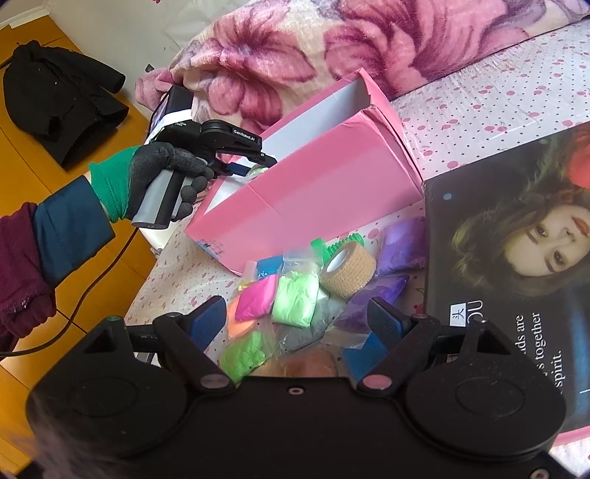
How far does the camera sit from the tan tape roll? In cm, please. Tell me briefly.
20.9 centimetres, roughly.
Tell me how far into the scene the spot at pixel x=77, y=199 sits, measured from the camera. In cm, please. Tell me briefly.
Somewhere near 20.6 centimetres.
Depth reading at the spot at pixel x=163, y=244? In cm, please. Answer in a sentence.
That's 97.6 centimetres.
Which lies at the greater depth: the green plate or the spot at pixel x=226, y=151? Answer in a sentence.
I can't answer that: there isn't a green plate in the photo.
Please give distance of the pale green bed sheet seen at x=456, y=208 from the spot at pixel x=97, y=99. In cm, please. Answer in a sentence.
I can't find the pale green bed sheet in this picture.
